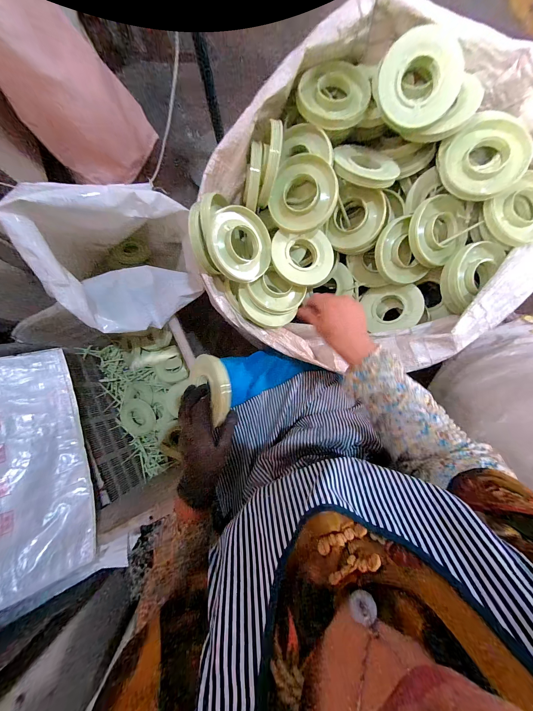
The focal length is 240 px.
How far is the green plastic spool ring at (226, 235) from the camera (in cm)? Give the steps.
Endpoints: (238, 206), (238, 283)
Physical span ≈ 14.5 cm
Span in pixels = 283 − 206 = 77 px
Distance = focal length × physical span / span in pixels = 240 × 14.5 / 77 = 45.2 cm
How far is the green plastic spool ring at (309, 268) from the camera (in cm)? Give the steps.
Endpoints: (271, 259), (334, 259)
Physical span ≈ 12.8 cm
Span in pixels = 334 − 271 = 63 px
Distance = focal length × physical span / span in pixels = 240 × 12.8 / 63 = 48.8 cm
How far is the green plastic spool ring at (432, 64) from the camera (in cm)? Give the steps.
Endpoints: (420, 25), (420, 130)
Physical span ≈ 17.5 cm
Span in pixels = 130 − 25 = 105 px
Distance = focal length × physical span / span in pixels = 240 × 17.5 / 105 = 40.0 cm
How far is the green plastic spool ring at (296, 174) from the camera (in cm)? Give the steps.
Endpoints: (303, 153), (303, 233)
Physical span ≈ 15.1 cm
Span in pixels = 233 − 153 = 80 px
Distance = focal length × physical span / span in pixels = 240 × 15.1 / 80 = 45.3 cm
